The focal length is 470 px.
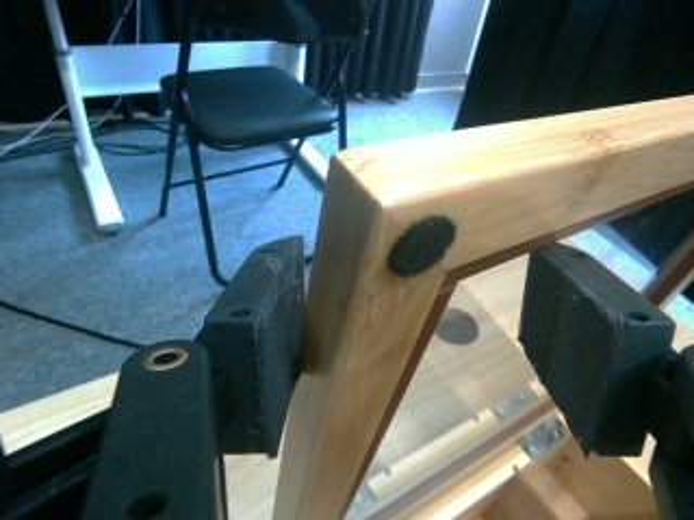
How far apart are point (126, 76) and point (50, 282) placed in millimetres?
688

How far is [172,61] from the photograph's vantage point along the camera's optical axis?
1508 mm

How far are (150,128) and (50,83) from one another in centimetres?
33.4

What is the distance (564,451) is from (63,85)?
157.0 cm

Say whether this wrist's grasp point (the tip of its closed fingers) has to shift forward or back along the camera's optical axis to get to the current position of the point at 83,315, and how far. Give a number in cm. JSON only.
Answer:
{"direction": "forward", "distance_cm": 102.9}

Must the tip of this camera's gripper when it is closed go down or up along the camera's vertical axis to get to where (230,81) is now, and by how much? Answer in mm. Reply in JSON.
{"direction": "up", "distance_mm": 465}

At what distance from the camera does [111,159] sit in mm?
1636

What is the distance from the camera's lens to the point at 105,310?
3.802 ft

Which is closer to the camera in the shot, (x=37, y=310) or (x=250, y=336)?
(x=250, y=336)

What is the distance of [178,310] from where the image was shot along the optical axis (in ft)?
3.890

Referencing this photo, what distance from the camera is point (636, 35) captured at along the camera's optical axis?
45.96 inches

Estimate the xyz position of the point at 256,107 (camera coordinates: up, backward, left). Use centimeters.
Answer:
(36.7, -113.6, 21.4)

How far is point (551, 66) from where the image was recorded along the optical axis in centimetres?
130.1

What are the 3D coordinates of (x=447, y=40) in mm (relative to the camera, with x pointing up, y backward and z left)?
(1154, -2424, -530)

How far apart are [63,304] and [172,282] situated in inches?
9.74

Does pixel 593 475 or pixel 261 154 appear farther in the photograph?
pixel 261 154

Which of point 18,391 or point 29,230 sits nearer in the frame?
point 18,391

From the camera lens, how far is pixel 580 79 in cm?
129.4

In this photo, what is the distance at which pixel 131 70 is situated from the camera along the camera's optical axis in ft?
4.846

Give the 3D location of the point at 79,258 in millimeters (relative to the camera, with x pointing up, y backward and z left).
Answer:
(3, -1276, 708)

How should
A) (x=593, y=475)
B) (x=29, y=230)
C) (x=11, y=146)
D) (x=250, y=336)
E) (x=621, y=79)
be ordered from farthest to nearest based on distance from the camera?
(x=11, y=146) > (x=29, y=230) > (x=621, y=79) > (x=593, y=475) > (x=250, y=336)

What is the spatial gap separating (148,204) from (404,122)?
4.071 feet

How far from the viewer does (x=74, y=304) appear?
116.3 centimetres

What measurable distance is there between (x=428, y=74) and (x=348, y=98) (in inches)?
20.08

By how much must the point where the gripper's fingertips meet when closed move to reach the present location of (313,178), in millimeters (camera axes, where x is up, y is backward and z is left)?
(302, -1607, 136)

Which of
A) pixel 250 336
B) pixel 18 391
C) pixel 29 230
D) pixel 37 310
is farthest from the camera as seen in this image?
pixel 29 230

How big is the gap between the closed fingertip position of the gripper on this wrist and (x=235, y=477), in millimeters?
270
